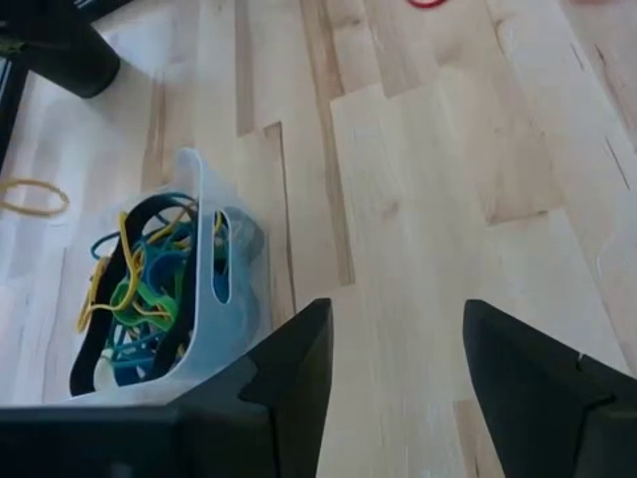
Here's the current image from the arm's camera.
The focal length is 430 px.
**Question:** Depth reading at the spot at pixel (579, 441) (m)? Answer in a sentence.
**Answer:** Its depth is about 0.057 meters.

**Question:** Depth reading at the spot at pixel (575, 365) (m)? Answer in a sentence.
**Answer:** Its depth is about 0.066 meters.

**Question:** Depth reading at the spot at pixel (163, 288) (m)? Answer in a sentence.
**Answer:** Its depth is about 0.284 meters.

